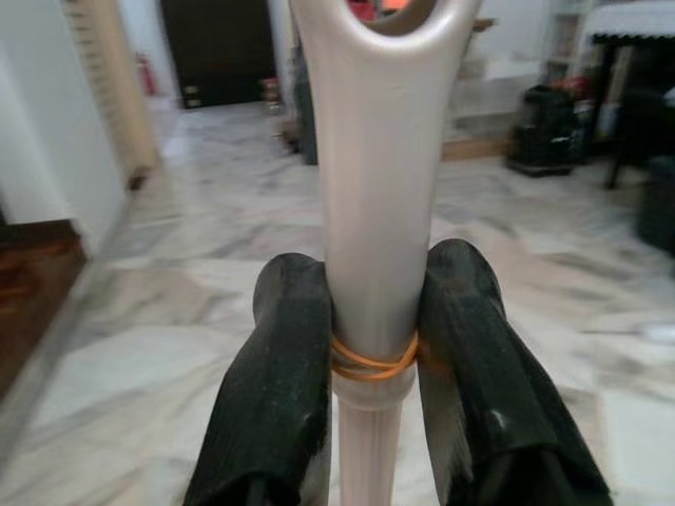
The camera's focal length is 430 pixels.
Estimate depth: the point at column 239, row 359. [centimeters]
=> Approx. 7.1 centimeters.
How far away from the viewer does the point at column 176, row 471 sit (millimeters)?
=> Approx. 877 millimeters.
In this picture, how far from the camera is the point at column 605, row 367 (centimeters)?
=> Approx. 106.5 centimeters.
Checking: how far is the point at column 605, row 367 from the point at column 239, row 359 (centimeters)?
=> Approx. 122.9 centimeters.
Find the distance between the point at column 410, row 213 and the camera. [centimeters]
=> Approx. 7.5 centimeters.
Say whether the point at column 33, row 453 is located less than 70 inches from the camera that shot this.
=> Yes.
